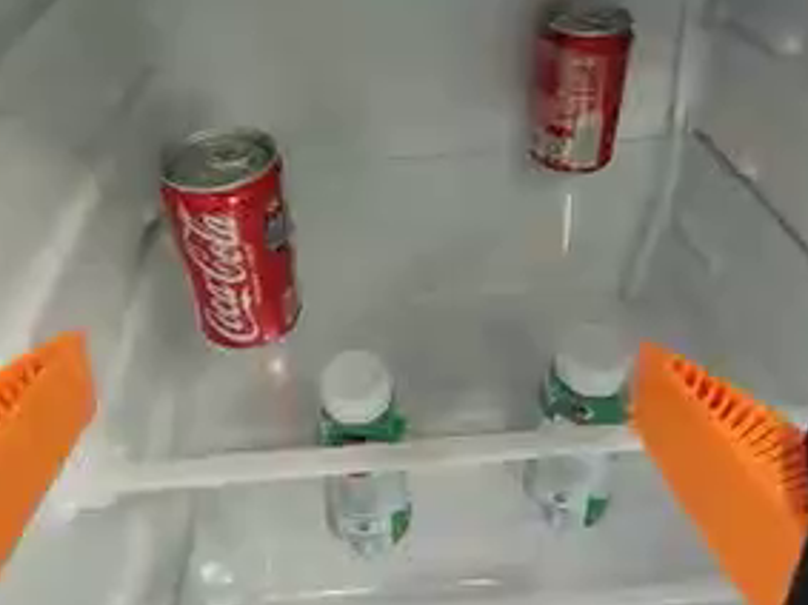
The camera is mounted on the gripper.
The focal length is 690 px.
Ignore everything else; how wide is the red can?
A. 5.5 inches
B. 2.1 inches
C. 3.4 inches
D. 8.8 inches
B. 2.1 inches
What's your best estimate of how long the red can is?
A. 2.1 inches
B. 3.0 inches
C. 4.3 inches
C. 4.3 inches
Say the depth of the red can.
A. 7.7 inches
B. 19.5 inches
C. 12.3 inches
C. 12.3 inches
